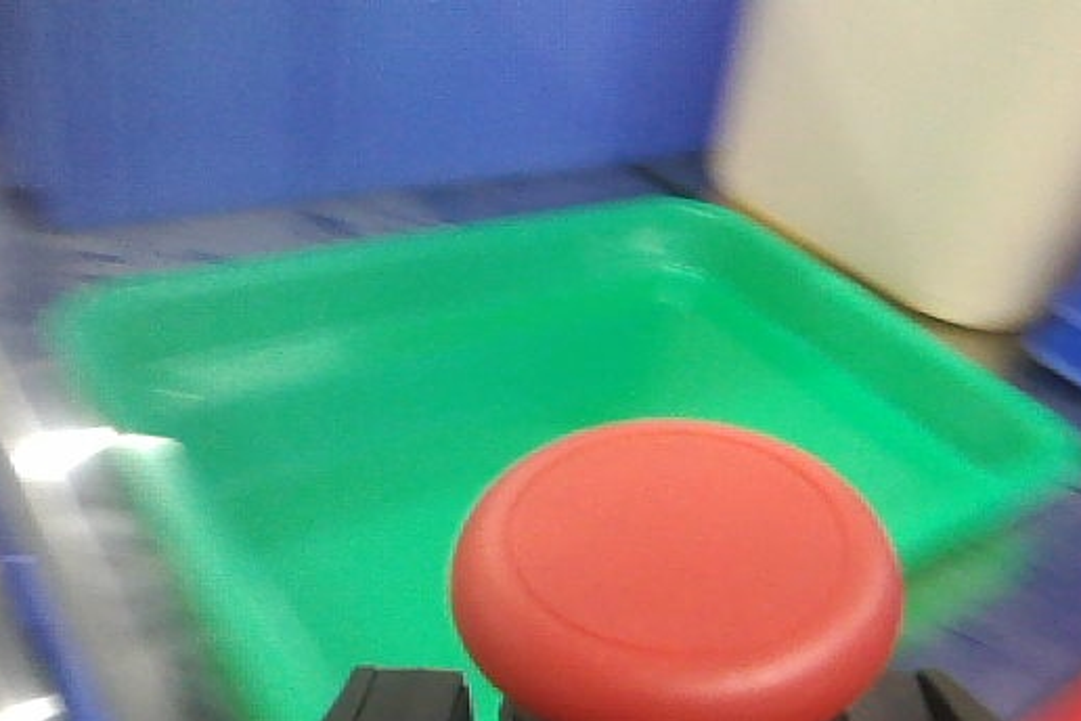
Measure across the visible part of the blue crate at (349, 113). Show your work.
Actual size ≈ 39.2 cm
Edges: (5, 113), (711, 113)
Size in the image = 711 - 5 = 706 px
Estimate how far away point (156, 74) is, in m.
0.453
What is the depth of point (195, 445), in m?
0.370
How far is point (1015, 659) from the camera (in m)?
0.359
